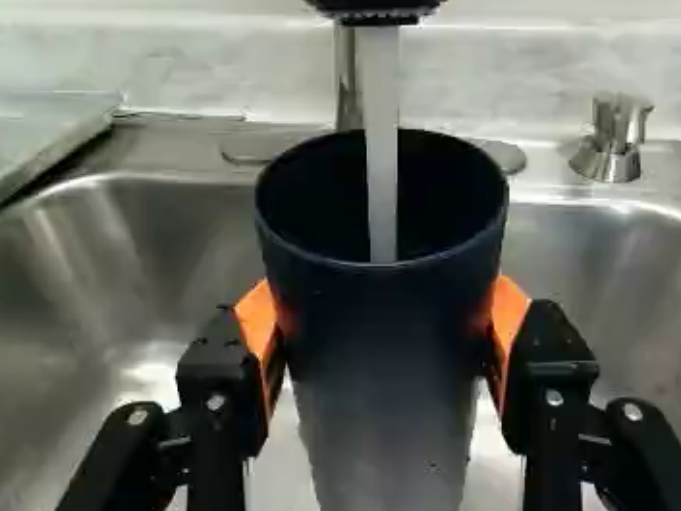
Tell me the distance from the viewpoint to point x=519, y=324. Answer in cm. 13.7 centimeters
Tell me the distance from the viewpoint to point x=435, y=116. Answer in cm. 43.5 centimeters
Tell me the distance from the viewpoint to point x=566, y=407. Answer in cm. 12.2 centimeters
Tell me the distance from the viewpoint to point x=321, y=112. Answer in cm. 45.4 centimeters
Tell me the distance from the viewpoint to point x=514, y=299. Answer in cm. 14.7 centimeters
Tell me the distance from the viewpoint to point x=8, y=282. Answer in cm. 37.8 centimeters
Depth reading at point x=240, y=238? Answer in cm. 41.1 centimeters
From point x=566, y=407, how far is point x=240, y=238? Answer in cm. 32.8 centimeters
